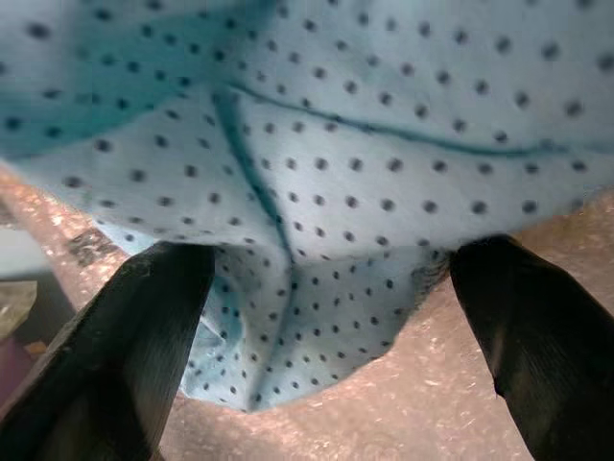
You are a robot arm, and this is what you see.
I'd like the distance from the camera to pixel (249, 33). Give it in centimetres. 7.0
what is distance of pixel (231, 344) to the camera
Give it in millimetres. 110
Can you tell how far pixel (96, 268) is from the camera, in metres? 0.193
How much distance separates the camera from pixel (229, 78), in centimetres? 7.1
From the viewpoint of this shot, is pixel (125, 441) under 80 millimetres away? Yes
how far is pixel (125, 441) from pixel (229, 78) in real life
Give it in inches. 2.5
